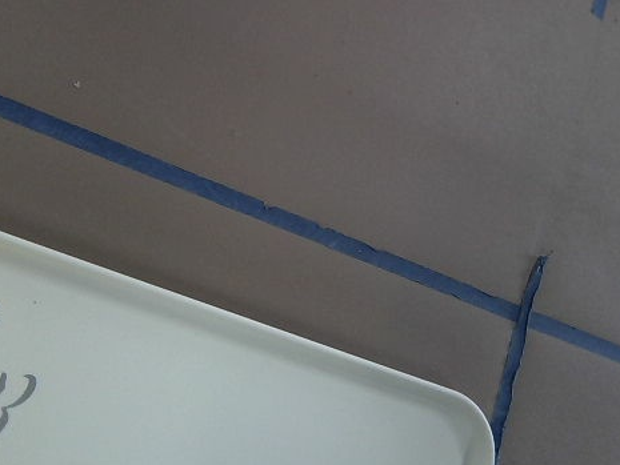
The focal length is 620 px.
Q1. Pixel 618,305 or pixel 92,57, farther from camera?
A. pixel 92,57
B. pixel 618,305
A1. B

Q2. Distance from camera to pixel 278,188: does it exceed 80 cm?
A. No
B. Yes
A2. A

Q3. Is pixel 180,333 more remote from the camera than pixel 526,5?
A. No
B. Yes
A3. A

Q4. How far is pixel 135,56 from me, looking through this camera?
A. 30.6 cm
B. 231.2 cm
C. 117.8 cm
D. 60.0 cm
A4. A

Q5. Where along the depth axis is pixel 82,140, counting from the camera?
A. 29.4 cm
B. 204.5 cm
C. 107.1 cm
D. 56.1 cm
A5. A

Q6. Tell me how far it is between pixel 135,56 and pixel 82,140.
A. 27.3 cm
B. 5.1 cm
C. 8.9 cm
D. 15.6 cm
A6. B

